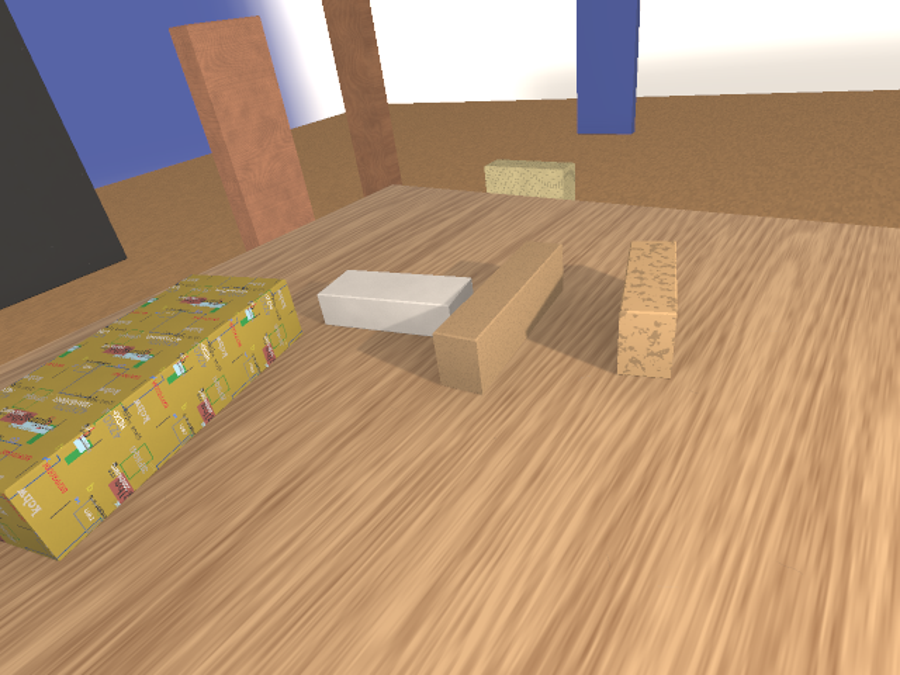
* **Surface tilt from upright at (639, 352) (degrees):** 0°
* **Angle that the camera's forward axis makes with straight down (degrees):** 59°
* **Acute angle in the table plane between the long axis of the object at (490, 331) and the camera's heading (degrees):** 34°
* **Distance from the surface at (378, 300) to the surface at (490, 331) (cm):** 9 centimetres
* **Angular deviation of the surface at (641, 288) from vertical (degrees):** 90°
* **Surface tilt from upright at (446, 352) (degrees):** 0°
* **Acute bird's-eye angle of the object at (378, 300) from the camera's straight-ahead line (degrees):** 62°
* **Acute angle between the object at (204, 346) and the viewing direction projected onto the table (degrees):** 25°
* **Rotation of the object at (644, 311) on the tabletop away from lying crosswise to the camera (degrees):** 71°
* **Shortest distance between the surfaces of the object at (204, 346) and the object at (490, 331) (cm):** 11 centimetres
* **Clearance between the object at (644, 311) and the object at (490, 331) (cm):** 4 centimetres
